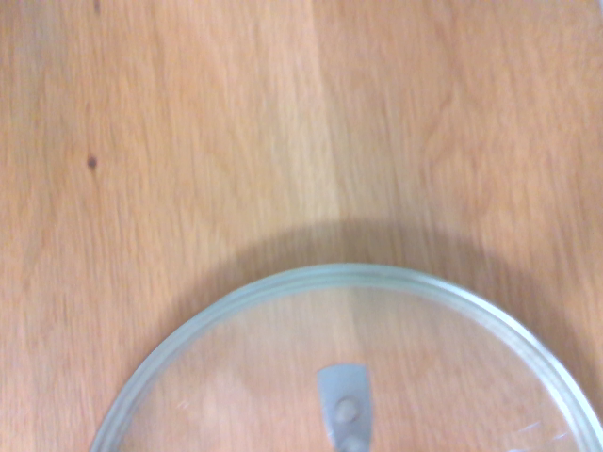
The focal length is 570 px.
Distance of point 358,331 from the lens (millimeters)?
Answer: About 184 millimeters
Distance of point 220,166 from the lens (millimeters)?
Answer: About 191 millimeters
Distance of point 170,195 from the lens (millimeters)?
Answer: About 188 millimeters
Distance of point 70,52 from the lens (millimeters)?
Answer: About 193 millimeters
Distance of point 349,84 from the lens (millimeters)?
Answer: About 196 millimeters
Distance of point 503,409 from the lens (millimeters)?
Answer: About 183 millimeters
